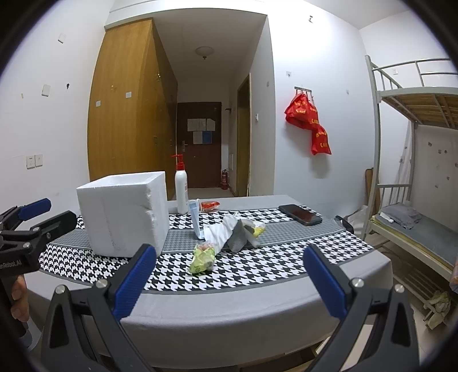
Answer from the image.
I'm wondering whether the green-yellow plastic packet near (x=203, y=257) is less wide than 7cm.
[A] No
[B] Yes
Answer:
[B] Yes
